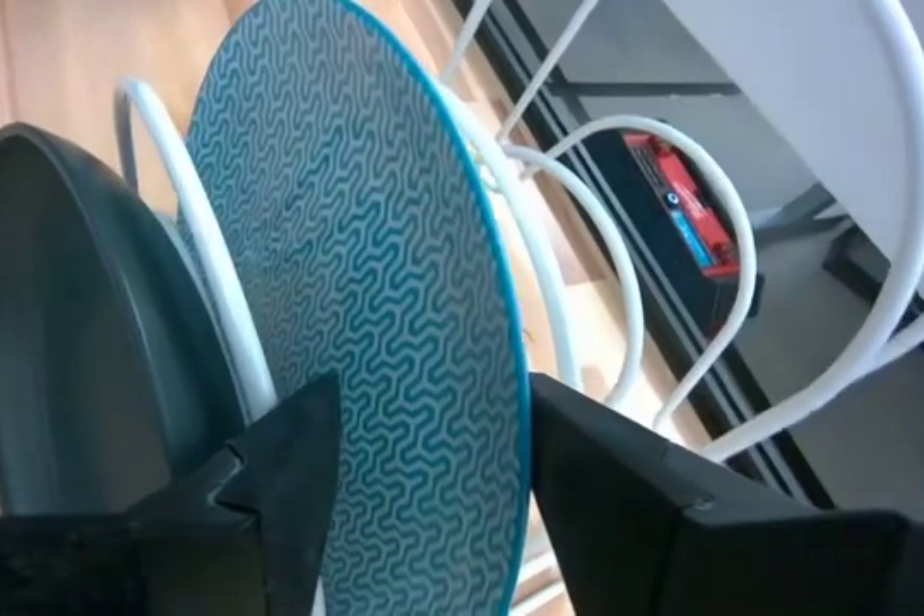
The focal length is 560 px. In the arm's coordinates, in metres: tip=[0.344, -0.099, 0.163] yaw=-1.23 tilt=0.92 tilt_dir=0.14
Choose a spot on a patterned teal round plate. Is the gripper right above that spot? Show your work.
Patterned teal round plate: at (348, 293)
Spot straight below the gripper: (451, 399)
Error right in the picture ≈ -0.022 m
Error up in the picture ≈ 0.018 m
Picture right, in the arm's axes = (cos(yaw), sin(yaw)) = (cos(-1.23), sin(-1.23)) = (0.334, -0.942)
Picture up, in the arm's axes = (-sin(yaw), cos(yaw)) = (0.942, 0.334)
Move = error right * picture right + error up * picture up = -0.022 * (0.334, -0.942) + 0.018 * (0.942, 0.334) = (0.010, 0.027) m
Target = tip + move = (0.344, -0.099) + (0.010, 0.027) = (0.354, -0.072) m
Distance to move = sqrt(0.010^2 + 0.027^2) = 0.029 m
Lined up (within 0.02 m)? 0.029 >= 0.02, so no
